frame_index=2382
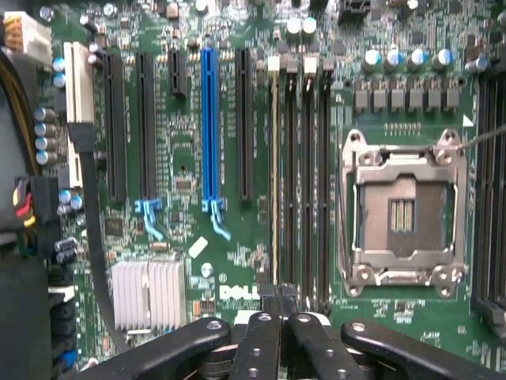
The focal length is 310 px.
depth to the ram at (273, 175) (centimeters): 18.1
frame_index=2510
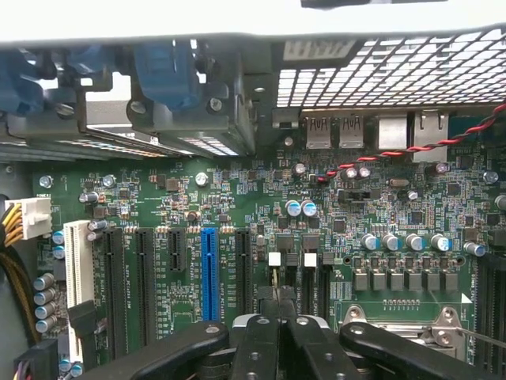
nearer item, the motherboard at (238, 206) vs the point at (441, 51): point at (441, 51)
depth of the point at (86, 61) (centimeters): 7.1
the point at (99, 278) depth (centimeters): 19.9
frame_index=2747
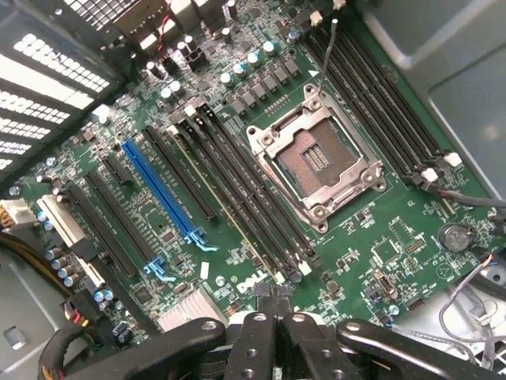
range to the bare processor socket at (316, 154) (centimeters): 24.7
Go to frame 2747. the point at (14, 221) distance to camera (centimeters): 24.3
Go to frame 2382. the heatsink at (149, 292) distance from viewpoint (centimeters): 19.7
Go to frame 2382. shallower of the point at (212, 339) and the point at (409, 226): point at (212, 339)
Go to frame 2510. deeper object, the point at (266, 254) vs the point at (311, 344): point at (266, 254)
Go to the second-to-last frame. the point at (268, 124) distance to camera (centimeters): 16.5
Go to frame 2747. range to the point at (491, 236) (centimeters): 24.3
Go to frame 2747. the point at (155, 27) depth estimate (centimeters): 24.0
